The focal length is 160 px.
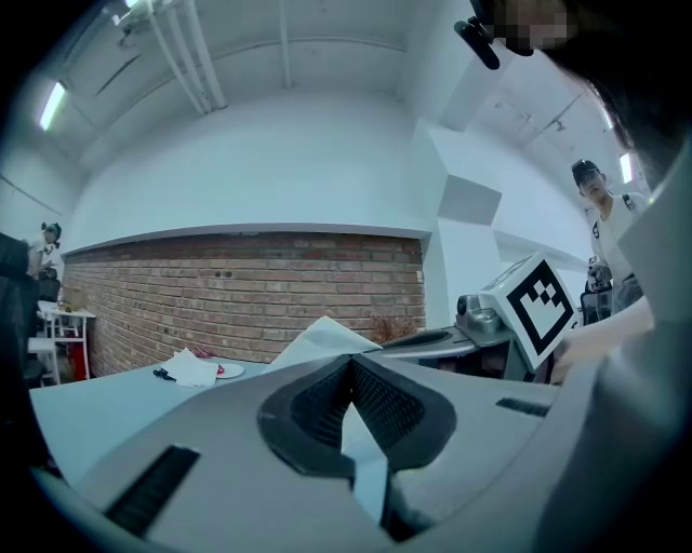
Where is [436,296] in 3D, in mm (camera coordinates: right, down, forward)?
(440, 102, 751)

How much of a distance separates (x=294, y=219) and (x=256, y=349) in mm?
655

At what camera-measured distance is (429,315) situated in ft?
2.60

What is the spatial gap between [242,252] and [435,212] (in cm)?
103.2

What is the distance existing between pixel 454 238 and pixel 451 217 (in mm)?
118

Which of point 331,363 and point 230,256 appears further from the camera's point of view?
point 230,256

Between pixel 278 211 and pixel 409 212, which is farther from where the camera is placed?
pixel 409 212

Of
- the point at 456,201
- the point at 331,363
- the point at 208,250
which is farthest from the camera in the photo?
the point at 208,250

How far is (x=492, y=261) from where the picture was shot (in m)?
0.72

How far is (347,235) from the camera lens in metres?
0.87

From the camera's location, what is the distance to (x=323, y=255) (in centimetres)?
83.5

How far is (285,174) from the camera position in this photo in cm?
76.1

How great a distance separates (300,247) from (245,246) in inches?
12.04

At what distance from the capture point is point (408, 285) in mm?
850

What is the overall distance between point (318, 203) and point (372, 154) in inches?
19.48

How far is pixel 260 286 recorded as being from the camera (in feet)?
2.52

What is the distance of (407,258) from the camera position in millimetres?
880

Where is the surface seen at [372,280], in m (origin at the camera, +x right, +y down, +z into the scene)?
(0.128, 0.022, 0.835)

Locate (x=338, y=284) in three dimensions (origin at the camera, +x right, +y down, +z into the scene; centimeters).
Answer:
(-4.4, 4.3, 81.3)

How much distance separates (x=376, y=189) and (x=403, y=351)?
33.58 inches

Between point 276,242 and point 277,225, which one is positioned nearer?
point 277,225

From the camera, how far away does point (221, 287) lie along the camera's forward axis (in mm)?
742

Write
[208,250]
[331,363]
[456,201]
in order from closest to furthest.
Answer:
[331,363], [456,201], [208,250]
